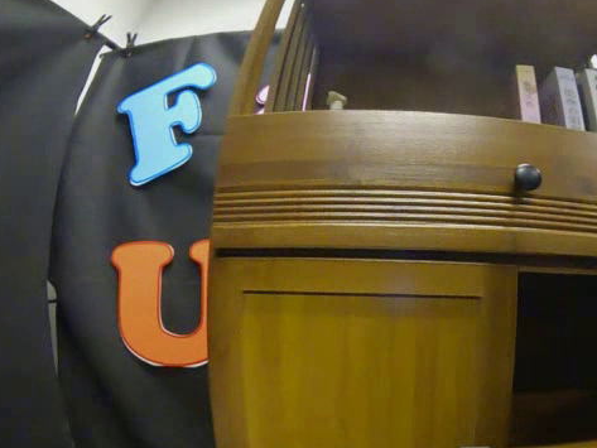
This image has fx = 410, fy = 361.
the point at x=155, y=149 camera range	89.9 cm
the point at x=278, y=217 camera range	33.9 cm
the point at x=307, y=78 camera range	71.9 cm
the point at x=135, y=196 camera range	86.9 cm
